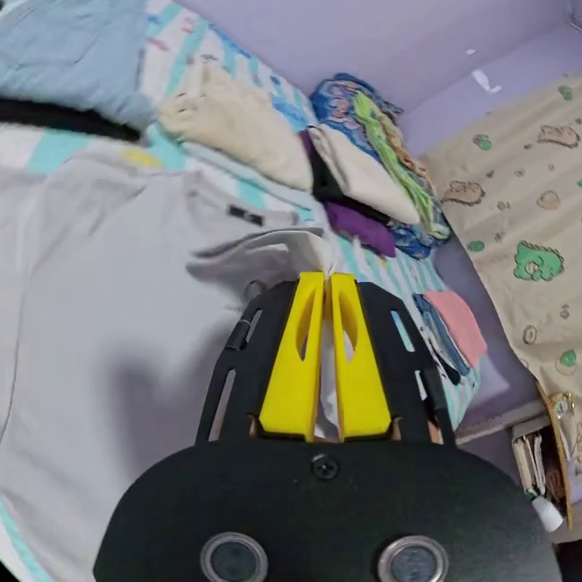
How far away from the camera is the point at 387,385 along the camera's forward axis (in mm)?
70

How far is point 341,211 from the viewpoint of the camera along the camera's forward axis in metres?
0.607

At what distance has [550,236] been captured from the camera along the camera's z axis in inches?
30.27

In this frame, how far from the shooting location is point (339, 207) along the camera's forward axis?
0.608 m

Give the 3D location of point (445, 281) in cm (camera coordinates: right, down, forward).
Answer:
(85.8, -4.3, 123.9)

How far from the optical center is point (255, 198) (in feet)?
1.468

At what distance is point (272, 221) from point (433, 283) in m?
1.088

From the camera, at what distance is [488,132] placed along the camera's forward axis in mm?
972

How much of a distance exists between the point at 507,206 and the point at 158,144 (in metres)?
1.437

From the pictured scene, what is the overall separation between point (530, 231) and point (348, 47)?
53.93 inches

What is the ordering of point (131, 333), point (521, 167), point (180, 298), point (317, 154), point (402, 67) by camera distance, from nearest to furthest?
1. point (131, 333)
2. point (180, 298)
3. point (317, 154)
4. point (521, 167)
5. point (402, 67)

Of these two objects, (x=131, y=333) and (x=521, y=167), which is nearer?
(x=131, y=333)

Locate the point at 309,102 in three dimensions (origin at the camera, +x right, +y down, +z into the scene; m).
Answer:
(0.065, -1.020, 1.141)

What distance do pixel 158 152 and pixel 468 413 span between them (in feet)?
5.491

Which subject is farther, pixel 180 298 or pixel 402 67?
pixel 402 67

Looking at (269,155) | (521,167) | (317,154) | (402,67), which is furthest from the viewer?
(402,67)

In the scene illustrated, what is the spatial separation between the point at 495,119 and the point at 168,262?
1767mm

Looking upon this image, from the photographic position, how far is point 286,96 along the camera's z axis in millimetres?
928

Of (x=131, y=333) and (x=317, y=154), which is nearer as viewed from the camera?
(x=131, y=333)

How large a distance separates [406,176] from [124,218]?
1.038 meters

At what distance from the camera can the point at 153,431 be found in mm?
178

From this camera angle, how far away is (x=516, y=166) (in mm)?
872

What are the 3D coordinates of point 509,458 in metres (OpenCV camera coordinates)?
(1.005, 0.857, 0.763)
